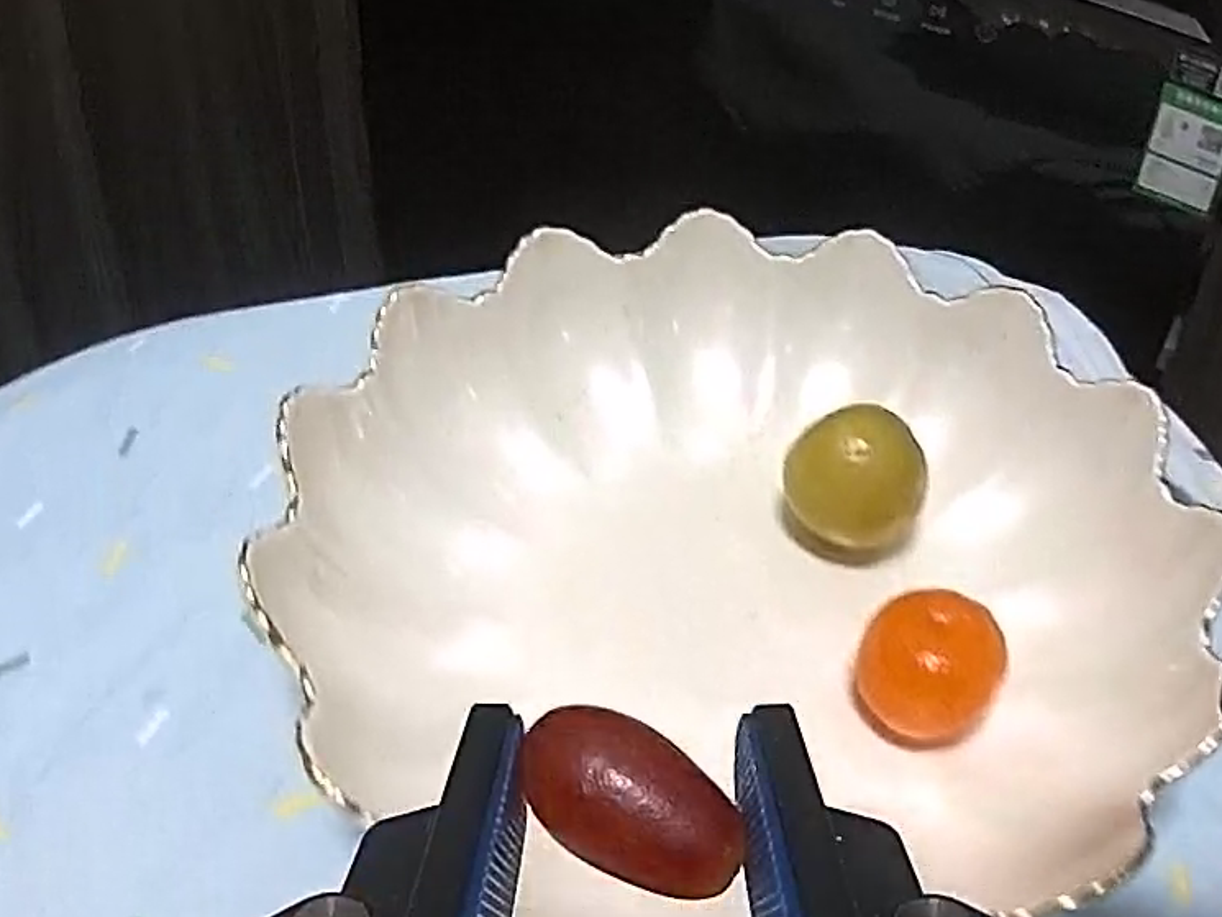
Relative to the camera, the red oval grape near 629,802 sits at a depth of 11.0 centimeters.
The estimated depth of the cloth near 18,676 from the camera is 28.7 centimeters.
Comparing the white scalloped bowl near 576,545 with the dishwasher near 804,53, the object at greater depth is the dishwasher.
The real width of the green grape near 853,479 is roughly 4.8 centimeters.
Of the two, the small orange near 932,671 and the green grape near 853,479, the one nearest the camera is the small orange.
